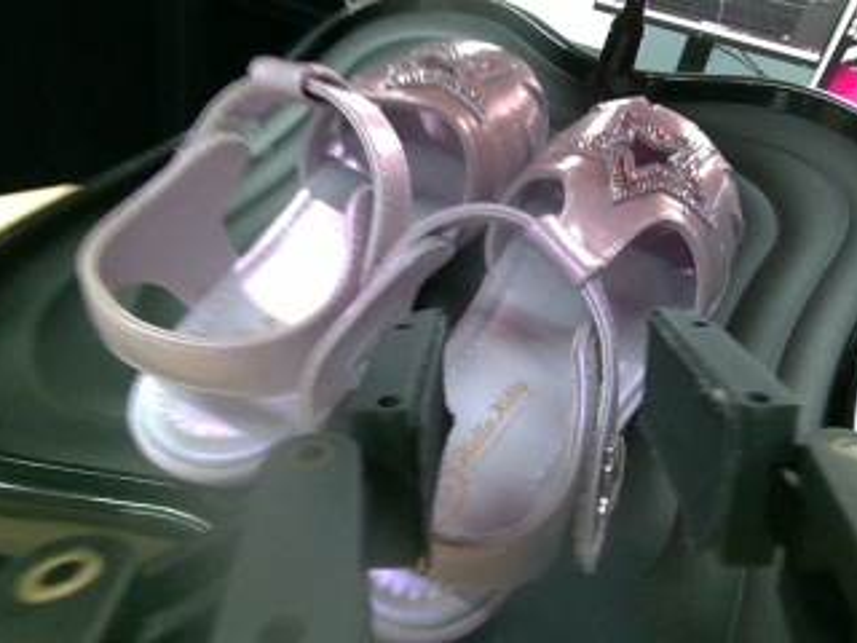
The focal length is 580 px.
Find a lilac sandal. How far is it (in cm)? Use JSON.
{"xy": [443, 113], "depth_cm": 18.2}
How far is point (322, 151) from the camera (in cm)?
20.1
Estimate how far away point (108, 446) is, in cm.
15.2
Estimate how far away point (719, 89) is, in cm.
25.4
